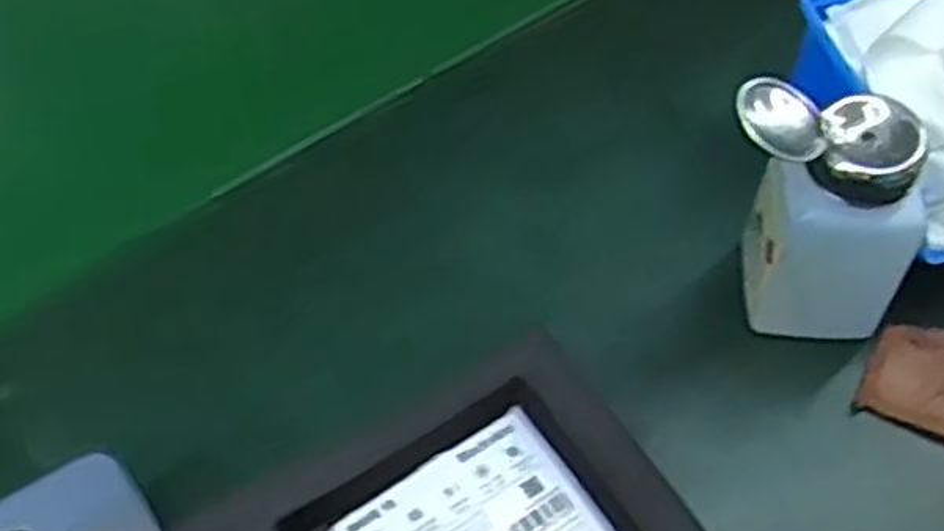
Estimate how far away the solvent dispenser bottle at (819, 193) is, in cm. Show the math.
Edges: (786, 81), (786, 337)
Real size: about 9.6 cm
Apparent size = 337 - 81 = 256 px
Focal length: about 1040 px
Distance from the camera = focal length * real size / apparent size = 1040 * 9.6 / 256 = 39.0 cm
